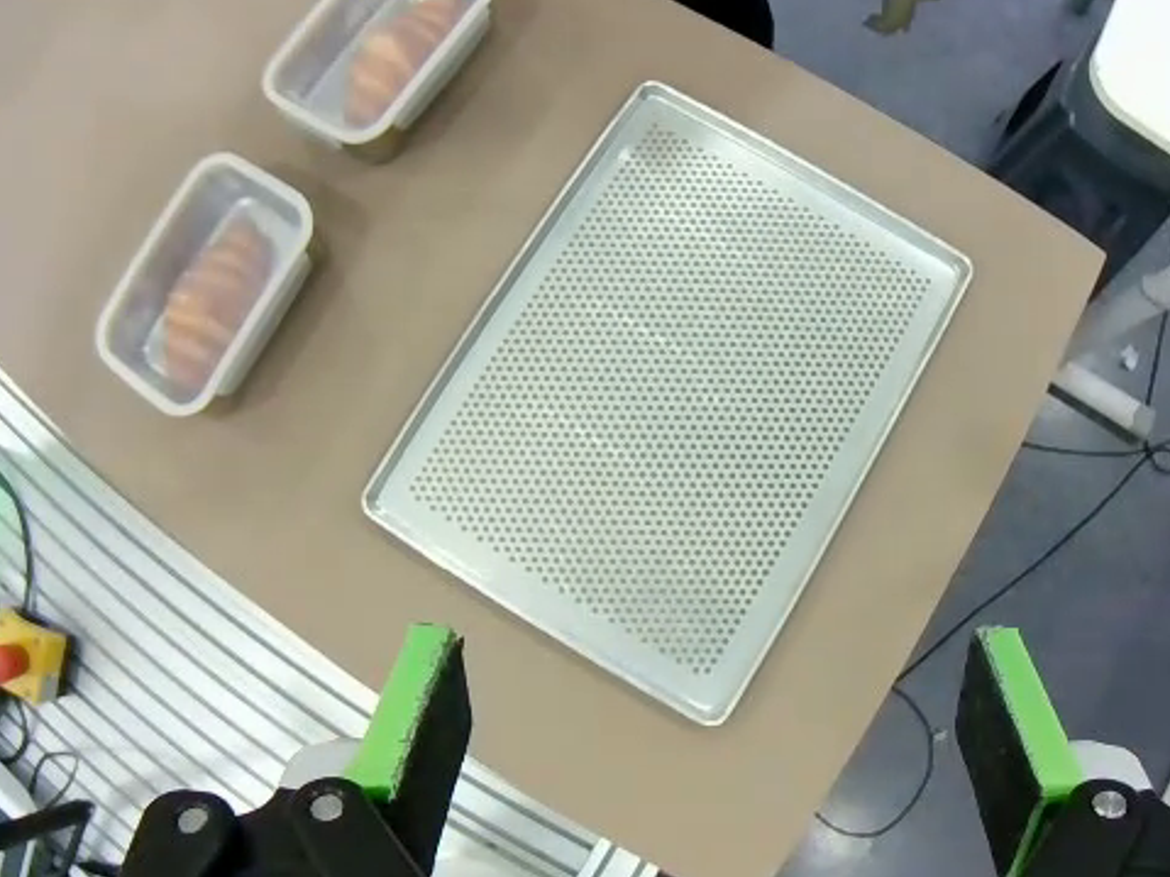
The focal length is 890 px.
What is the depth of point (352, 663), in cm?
59.8
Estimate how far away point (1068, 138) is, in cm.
126.4
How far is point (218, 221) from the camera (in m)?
0.65
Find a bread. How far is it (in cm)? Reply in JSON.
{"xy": [392, 50], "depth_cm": 68.9}
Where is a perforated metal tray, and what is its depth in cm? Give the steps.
Location: (636, 453)
Edges: (534, 624), (805, 163)
Size in pixels = √((805 - 534)² + (624 - 163)²) = 535 px
Real size ≈ 40.9 cm
Depth = focal length × real size / size in pixels = 890 × 40.9 / 535 = 68.0 cm
